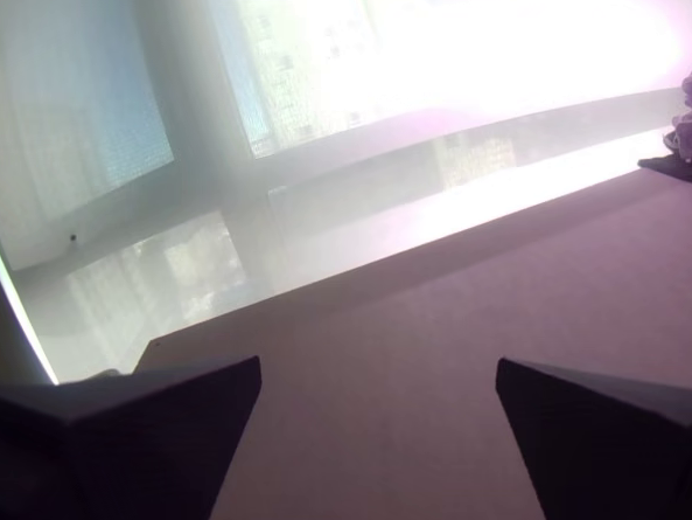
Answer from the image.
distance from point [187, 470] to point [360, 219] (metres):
0.629
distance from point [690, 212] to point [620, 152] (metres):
0.380
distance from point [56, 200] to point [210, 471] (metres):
0.738
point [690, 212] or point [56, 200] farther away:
point [56, 200]
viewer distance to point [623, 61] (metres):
0.657
